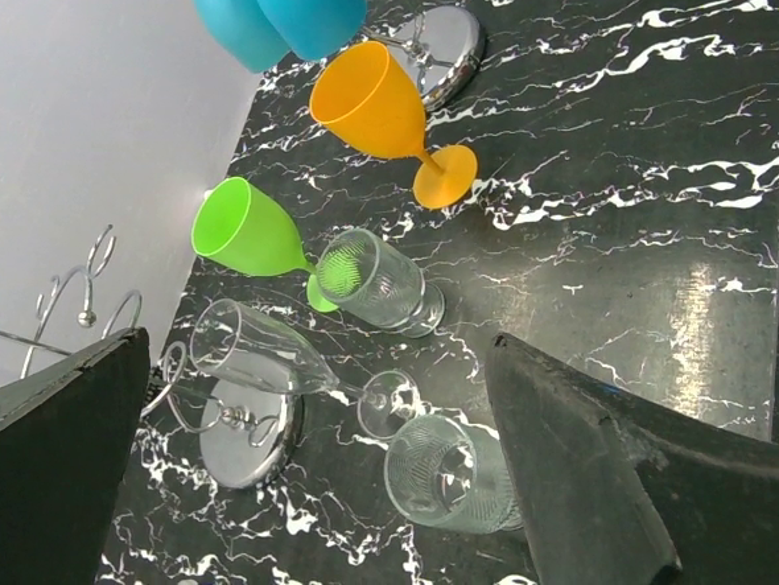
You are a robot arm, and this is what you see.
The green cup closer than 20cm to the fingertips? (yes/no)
No
